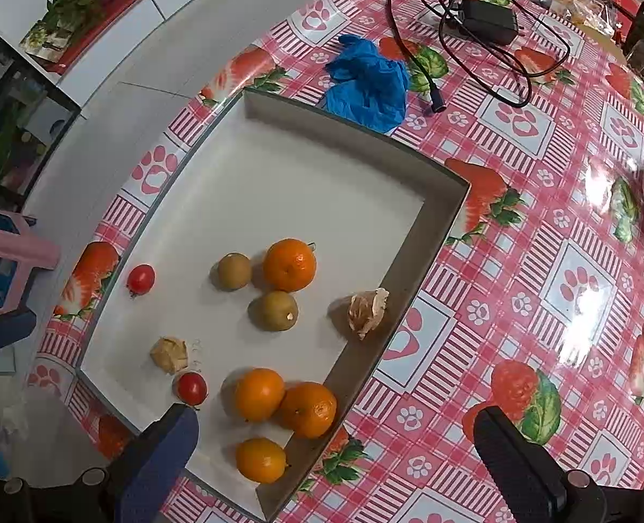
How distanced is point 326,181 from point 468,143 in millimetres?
133

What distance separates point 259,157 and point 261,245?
8.2 centimetres

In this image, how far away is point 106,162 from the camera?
3.241 ft

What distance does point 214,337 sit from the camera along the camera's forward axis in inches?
9.48

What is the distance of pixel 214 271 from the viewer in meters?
0.255

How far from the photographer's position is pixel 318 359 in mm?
229

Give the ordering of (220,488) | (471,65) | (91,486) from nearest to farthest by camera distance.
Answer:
1. (91,486)
2. (220,488)
3. (471,65)

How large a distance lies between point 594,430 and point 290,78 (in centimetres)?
43.8

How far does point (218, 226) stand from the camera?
0.867 ft

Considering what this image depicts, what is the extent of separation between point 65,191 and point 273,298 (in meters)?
1.275

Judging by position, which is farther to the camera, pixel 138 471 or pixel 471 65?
pixel 471 65

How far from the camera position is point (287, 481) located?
0.197m

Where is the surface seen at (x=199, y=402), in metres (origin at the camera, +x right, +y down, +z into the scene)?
(-0.091, 0.101, 0.217)

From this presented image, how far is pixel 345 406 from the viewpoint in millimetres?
198

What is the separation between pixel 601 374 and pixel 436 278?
0.180m

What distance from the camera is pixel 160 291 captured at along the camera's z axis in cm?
25.6

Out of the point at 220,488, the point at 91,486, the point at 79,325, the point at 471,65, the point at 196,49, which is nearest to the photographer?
the point at 91,486

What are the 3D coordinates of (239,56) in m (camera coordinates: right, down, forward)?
(-0.081, -0.205, 0.276)

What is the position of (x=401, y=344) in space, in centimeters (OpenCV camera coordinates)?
(5.7, 5.9, 22.8)

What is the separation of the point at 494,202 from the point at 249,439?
0.872 ft

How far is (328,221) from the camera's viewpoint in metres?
0.255

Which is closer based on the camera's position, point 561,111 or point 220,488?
point 220,488

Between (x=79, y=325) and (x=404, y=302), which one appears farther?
(x=79, y=325)
